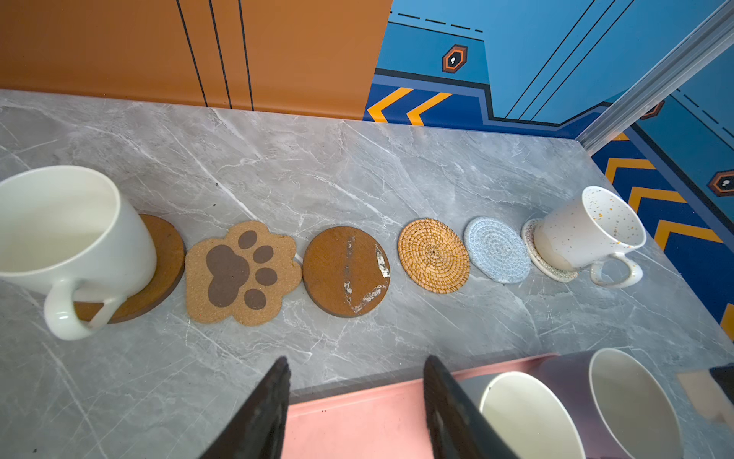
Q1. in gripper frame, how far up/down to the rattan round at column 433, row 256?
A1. down 4.3 inches

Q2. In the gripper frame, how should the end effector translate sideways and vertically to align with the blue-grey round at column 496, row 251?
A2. right 8.4 inches, then down 4.7 inches

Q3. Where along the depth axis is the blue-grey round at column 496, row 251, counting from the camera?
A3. around 15.3 inches

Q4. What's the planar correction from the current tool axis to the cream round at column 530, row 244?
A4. right 11.0 inches, then down 4.8 inches

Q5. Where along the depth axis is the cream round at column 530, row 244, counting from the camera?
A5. around 16.1 inches

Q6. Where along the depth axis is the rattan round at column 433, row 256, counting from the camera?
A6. around 14.2 inches

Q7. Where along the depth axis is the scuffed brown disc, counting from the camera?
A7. around 12.4 inches

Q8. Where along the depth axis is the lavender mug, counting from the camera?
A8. around 9.7 inches

